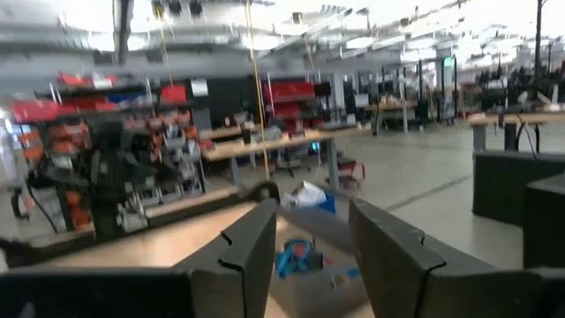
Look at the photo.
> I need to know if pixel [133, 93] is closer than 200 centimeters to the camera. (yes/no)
no
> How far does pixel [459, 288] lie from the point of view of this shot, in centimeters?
around 4.9 centimeters
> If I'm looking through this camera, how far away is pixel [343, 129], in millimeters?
around 2898 millimeters
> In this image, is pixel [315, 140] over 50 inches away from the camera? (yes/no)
yes
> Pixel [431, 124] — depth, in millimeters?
around 5943 millimeters
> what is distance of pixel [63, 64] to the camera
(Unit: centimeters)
around 450.4 centimeters
